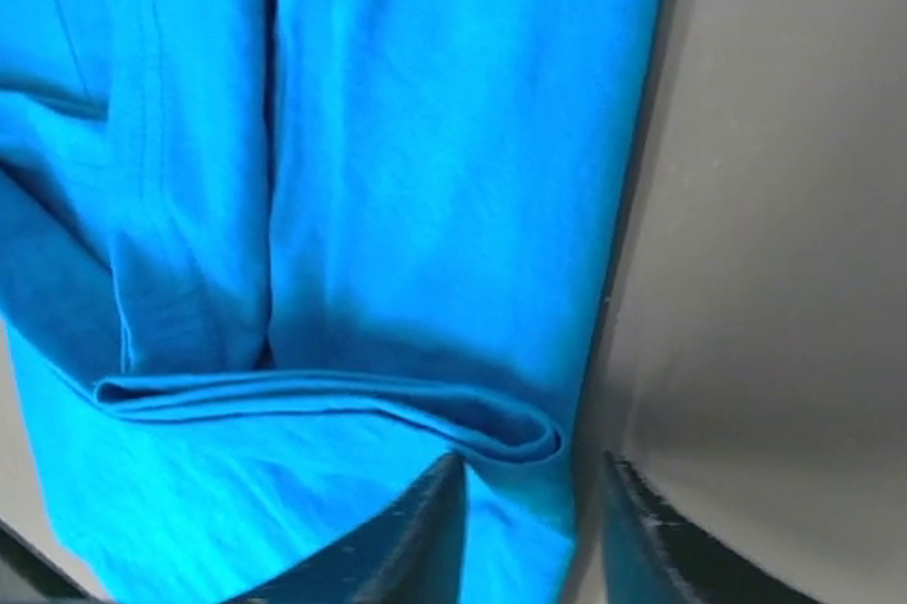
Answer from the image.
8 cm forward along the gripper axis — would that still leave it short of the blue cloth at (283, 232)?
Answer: No.
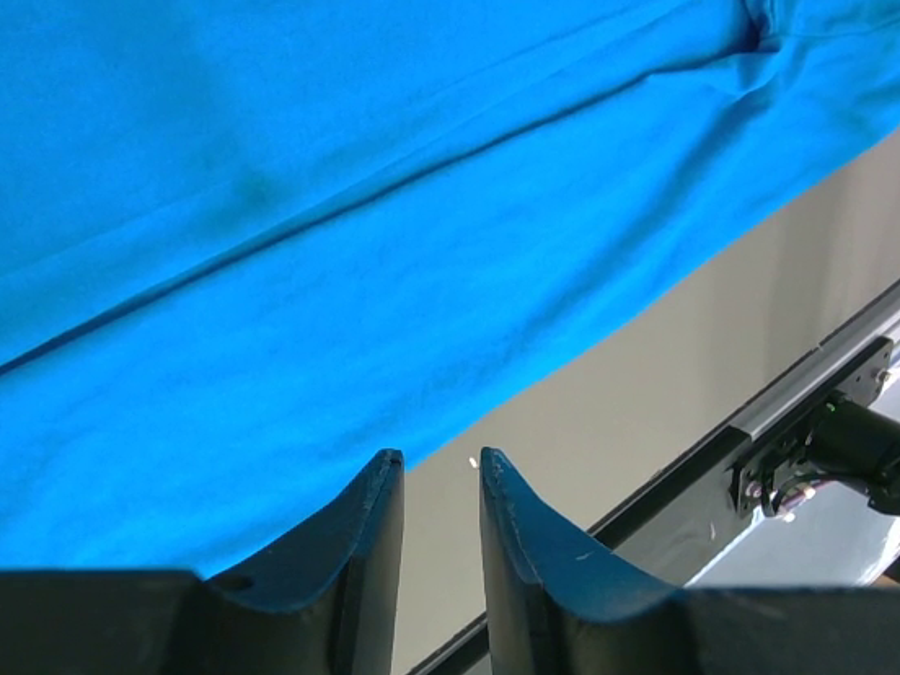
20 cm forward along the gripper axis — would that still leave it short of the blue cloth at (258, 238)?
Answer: No.
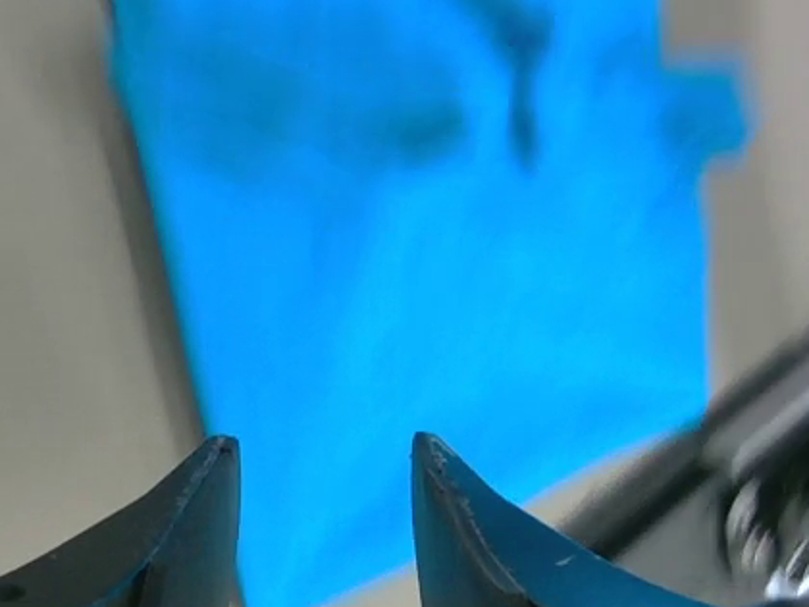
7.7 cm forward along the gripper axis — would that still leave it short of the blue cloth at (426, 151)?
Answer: Yes.
